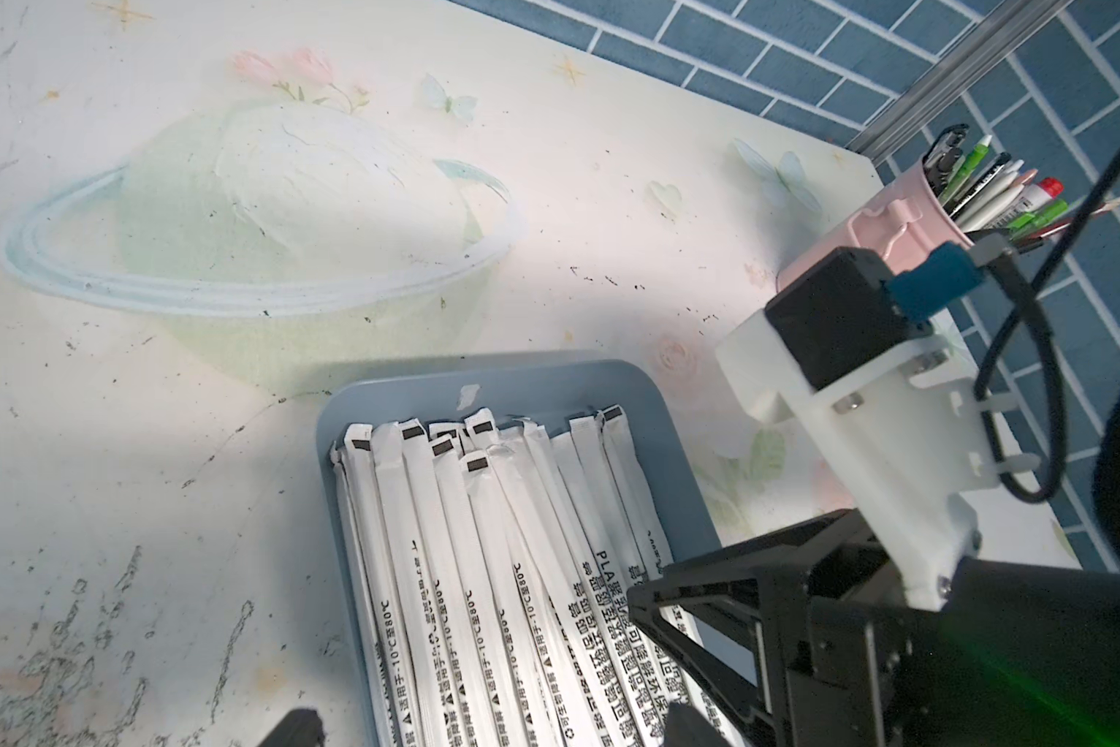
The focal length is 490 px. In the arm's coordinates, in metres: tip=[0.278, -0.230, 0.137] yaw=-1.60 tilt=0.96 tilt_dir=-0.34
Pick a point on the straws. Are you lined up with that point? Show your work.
Straws: at (472, 573)
Going straight down, the gripper lands at: (370, 694)
Offset right in the image ≈ 0.042 m
Offset up in the image ≈ 0.046 m
Image right, in the arm's axes = (cos(yaw), sin(yaw)) = (cos(-1.60), sin(-1.60)) = (-0.029, -1.000)
Image up, in the arm's axes = (-sin(yaw), cos(yaw)) = (1.000, -0.029)
Move = offset right × image right + offset up × image up = 0.042 × (-0.029, -1.000) + 0.046 × (1.000, -0.029) = (0.045, -0.043) m
New position = tip + move = (0.278, -0.230) + (0.045, -0.043) = (0.323, -0.273) m
Distance to move = √(0.045² + (-0.043)²) = 0.062 m
Lined up (within 0.02 m)? 0.062 ≥ 0.02, so no
